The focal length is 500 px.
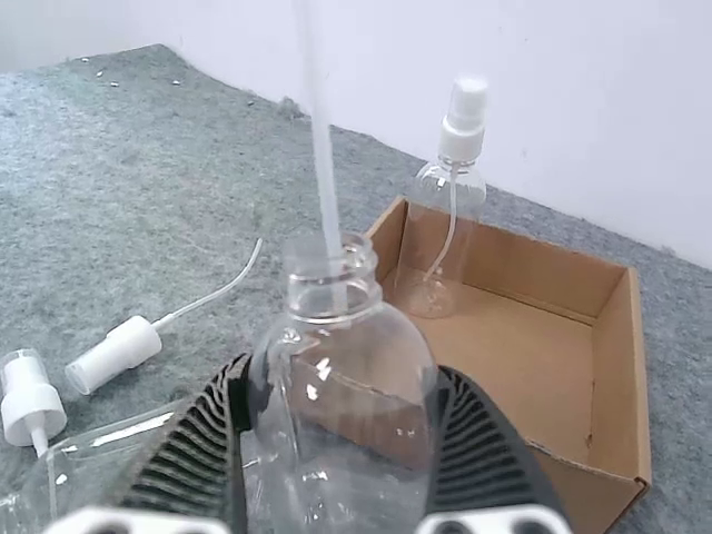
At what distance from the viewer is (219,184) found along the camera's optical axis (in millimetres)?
429

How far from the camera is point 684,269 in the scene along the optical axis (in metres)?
0.41

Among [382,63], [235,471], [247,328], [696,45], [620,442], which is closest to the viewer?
[235,471]

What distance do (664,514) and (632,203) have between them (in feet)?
0.90

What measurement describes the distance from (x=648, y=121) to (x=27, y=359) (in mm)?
444

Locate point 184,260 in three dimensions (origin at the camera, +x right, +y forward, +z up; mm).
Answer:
(-124, 341, 5)

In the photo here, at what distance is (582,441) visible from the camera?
0.850 feet

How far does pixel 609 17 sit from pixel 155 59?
53.4 cm

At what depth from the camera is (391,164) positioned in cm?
50.4

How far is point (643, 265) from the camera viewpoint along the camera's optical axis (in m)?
0.41

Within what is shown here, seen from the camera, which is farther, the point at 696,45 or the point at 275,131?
the point at 275,131

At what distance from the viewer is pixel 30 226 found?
13.81 inches

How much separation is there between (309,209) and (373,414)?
0.32m

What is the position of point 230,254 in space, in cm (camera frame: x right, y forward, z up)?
(-9.6, 35.3, 1.0)

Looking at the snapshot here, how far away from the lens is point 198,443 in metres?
0.09

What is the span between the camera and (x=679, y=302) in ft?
1.23

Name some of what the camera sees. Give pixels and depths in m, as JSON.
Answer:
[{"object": "open bottle", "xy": [339, 367], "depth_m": 0.109}, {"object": "dip tube", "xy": [317, 146], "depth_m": 0.510}]

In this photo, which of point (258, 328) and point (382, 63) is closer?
point (258, 328)
